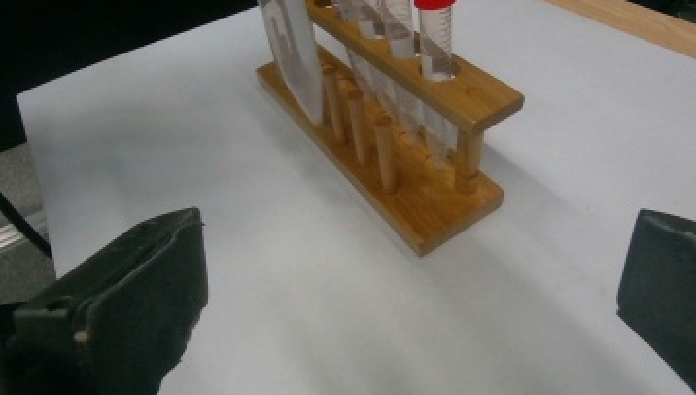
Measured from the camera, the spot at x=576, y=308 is 22 cm away.
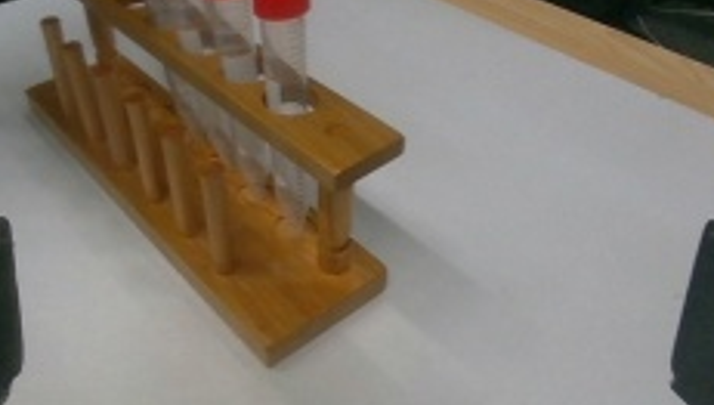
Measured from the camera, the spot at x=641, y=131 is 41 cm away.
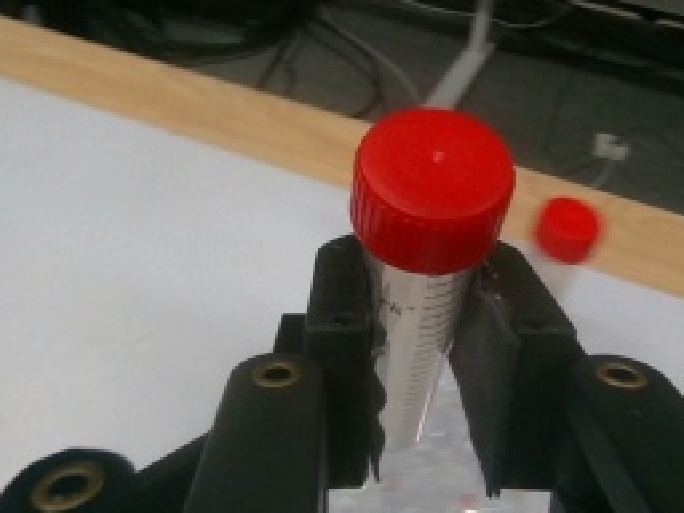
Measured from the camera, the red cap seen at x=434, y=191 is 6 cm away.
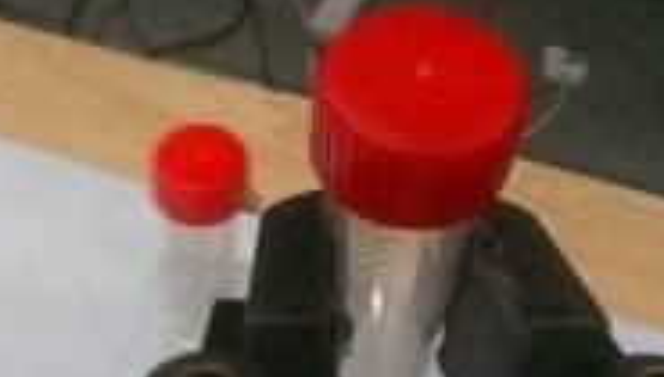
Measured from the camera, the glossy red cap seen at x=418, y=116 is 6 cm away.
